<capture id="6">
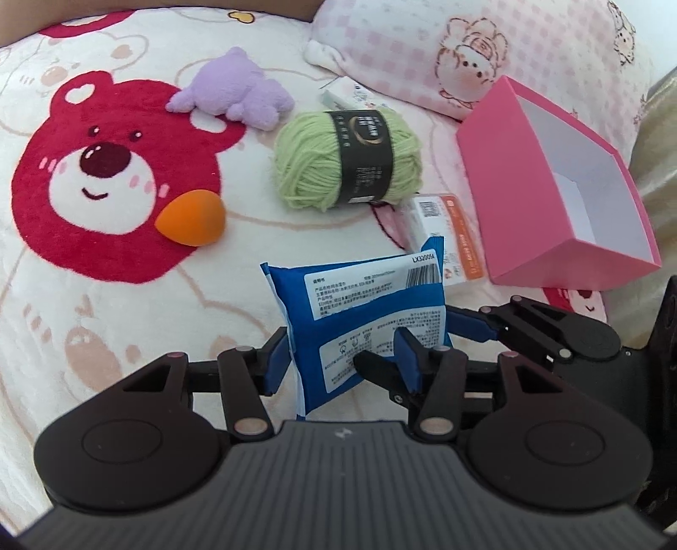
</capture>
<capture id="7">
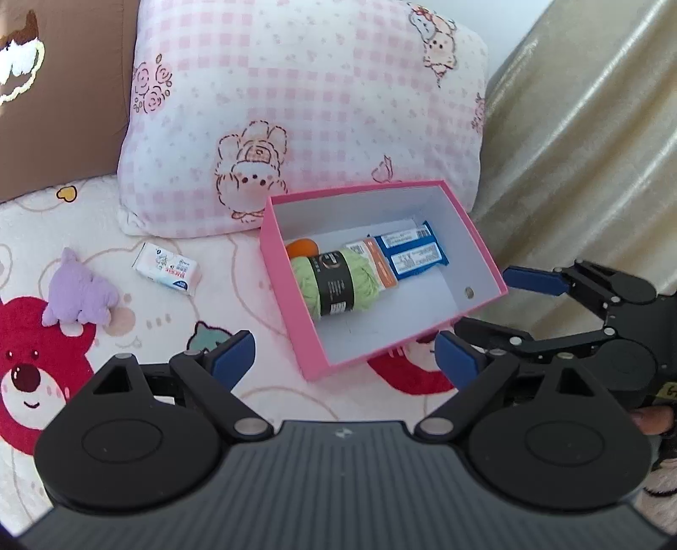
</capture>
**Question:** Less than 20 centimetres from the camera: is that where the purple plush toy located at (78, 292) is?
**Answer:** No

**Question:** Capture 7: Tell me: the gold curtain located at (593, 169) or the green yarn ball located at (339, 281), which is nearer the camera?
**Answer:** The green yarn ball

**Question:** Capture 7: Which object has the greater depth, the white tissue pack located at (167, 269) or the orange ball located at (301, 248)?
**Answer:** The orange ball

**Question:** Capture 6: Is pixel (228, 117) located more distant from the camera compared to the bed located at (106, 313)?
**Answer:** Yes

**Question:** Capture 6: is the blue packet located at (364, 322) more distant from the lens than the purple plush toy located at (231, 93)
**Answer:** No

